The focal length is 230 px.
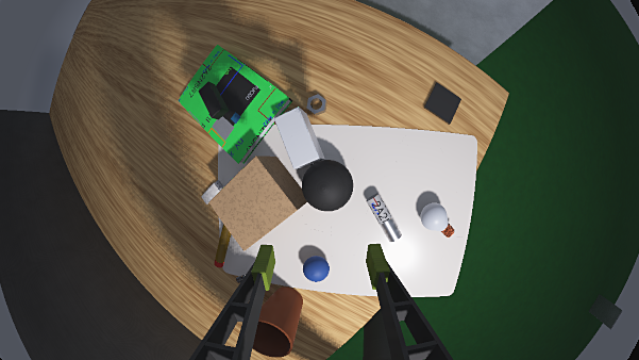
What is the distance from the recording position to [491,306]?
1.131 meters

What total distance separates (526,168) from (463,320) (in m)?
1.132

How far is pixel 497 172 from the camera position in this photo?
1.078 m

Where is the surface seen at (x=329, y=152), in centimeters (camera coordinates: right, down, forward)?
(1.4, -3.9, 31.9)

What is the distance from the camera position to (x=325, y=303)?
0.343 meters

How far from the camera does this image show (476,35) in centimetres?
40.2

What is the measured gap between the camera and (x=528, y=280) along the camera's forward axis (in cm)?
106.1

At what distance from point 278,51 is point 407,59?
0.670 ft

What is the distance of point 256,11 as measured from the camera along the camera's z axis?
1.046ft

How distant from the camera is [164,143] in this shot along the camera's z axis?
0.373 metres

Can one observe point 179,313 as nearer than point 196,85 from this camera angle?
No

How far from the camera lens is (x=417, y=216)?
305mm

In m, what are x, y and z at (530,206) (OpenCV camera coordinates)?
(1.418, 0.179, 1.040)

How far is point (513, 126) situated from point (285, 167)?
1490 mm

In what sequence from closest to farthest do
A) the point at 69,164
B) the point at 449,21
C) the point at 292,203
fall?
the point at 292,203
the point at 449,21
the point at 69,164

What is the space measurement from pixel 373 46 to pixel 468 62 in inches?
6.20

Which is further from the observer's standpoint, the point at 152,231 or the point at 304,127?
the point at 152,231
